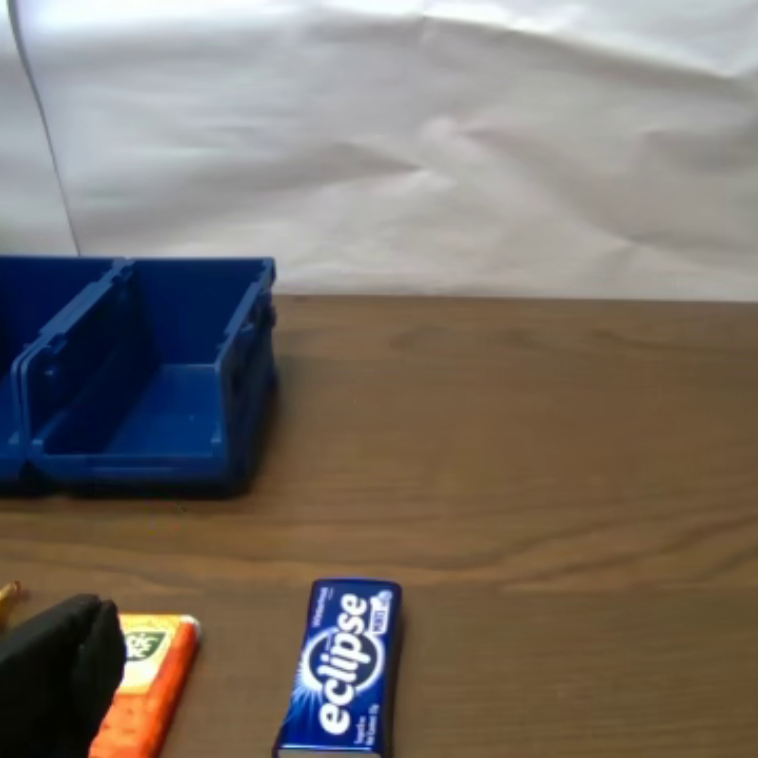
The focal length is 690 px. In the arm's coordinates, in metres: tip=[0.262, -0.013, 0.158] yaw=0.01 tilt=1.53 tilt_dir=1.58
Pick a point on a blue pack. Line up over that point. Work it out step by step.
Blue pack: pixel (337, 723)
Going straight down, the gripper lands: below the image
Error right in the image: about -0.038 m
Error up in the image: about 0.076 m
Image right, in the arm's axes = (cos(yaw), sin(yaw)) = (cos(0.01), sin(0.01)) = (1.000, 0.010)
Image up, in the arm's axes = (-sin(yaw), cos(yaw)) = (-0.010, 1.000)
Move = error right * image right + error up * image up = -0.038 * (1.000, 0.010) + 0.076 * (-0.010, 1.000) = (-0.039, 0.076) m
Goal = tip + move = (0.262, -0.013) + (-0.039, 0.076) = (0.223, 0.063) m
Distance to move = sqrt((-0.039)^2 + 0.076^2) = 0.085 m
Lined up already (within 0.02 m)? 0.085 >= 0.02, so no
